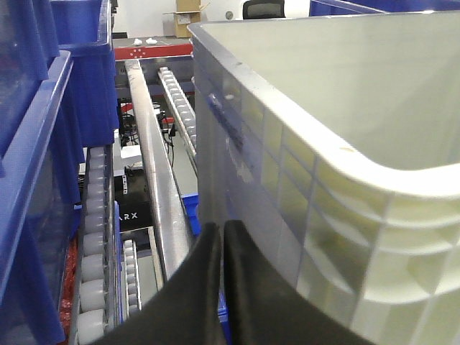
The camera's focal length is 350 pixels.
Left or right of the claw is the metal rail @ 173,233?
left
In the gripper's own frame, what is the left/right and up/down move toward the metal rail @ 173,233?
left: 1.8 inches; down: 5.4 inches
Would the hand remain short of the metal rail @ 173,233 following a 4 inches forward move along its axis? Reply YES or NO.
YES
